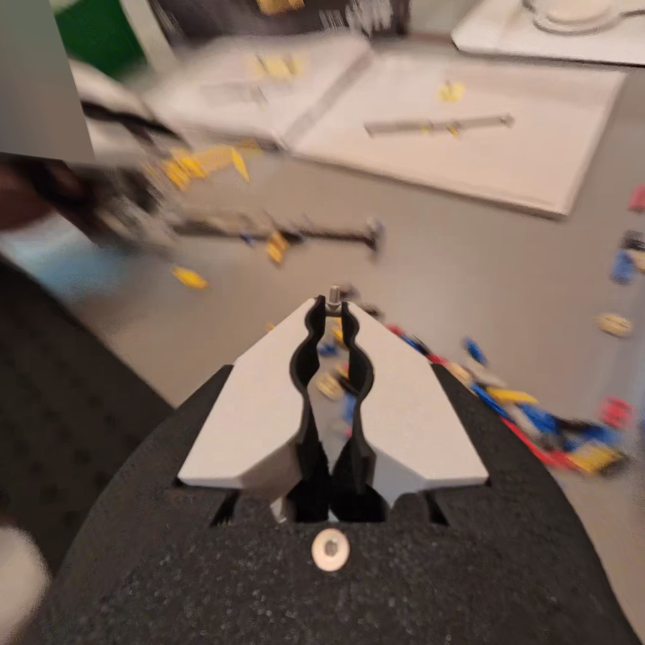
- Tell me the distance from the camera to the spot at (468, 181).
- 0.260 m
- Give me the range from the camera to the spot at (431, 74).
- 0.350 m
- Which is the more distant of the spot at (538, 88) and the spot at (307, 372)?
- the spot at (538, 88)
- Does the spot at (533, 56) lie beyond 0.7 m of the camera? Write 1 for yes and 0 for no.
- 0
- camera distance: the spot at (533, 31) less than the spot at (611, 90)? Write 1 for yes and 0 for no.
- 0
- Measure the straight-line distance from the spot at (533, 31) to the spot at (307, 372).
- 0.488 m
